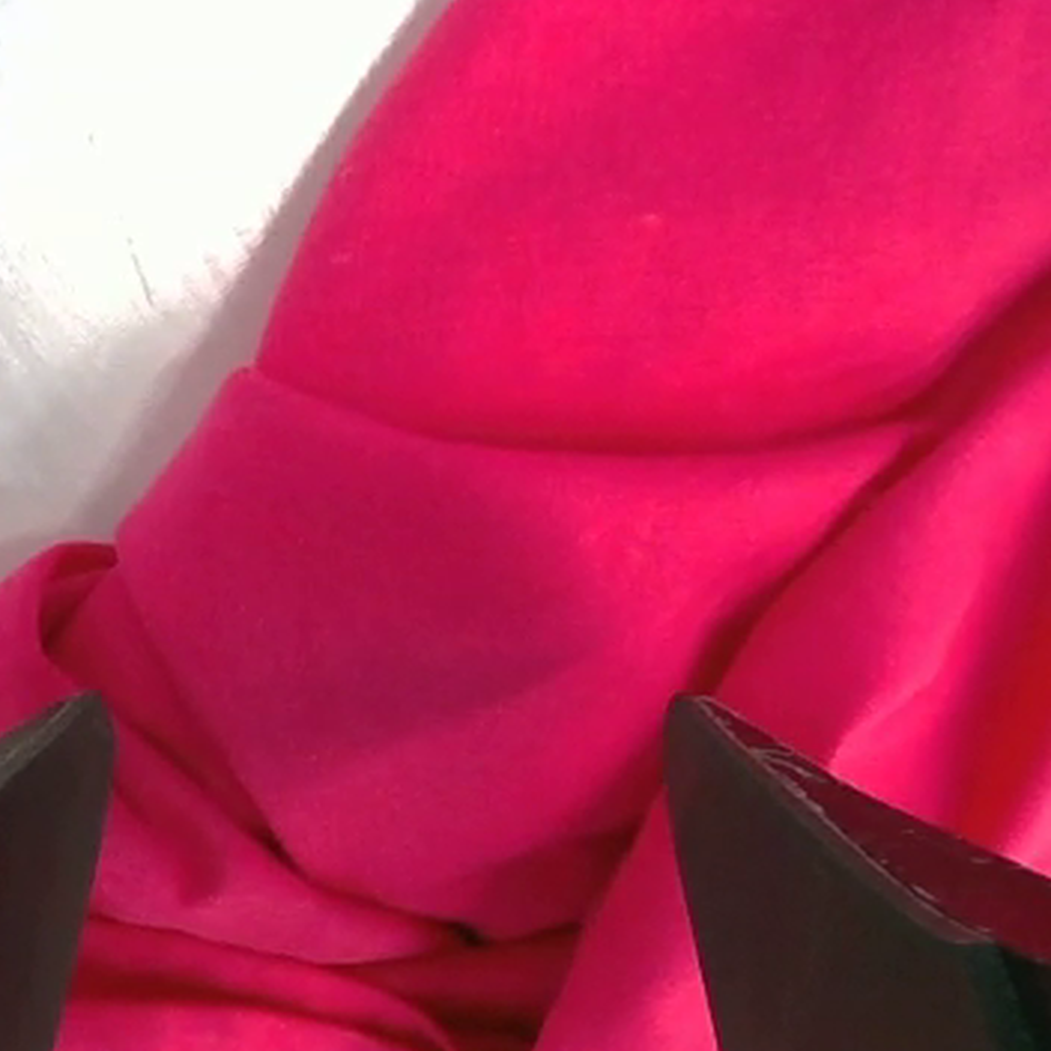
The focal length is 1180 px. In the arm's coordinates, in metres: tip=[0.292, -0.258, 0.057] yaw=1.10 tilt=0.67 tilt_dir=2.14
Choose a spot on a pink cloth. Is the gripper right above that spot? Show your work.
Pink cloth: pixel (810, 315)
Where the gripper would land: (348, 687)
Error right in the image ≈ 0.067 m
Error up in the image ≈ 0.049 m
Image right, in the arm's axes = (cos(yaw), sin(yaw)) = (cos(1.10), sin(1.10)) = (0.454, 0.891)
Image up, in the arm's axes = (-sin(yaw), cos(yaw)) = (-0.891, 0.454)
Move = error right × image right + error up × image up = 0.067 × (0.454, 0.891) + 0.049 × (-0.891, 0.454) = (-0.013, 0.082) m
New position = tip + move = (0.292, -0.258) + (-0.013, 0.082) = (0.279, -0.176) m
Length of the move = √((-0.013)² + 0.082²) = 0.083 m
Lined up (within 0.02 m)? 0.083 ≥ 0.02, so no
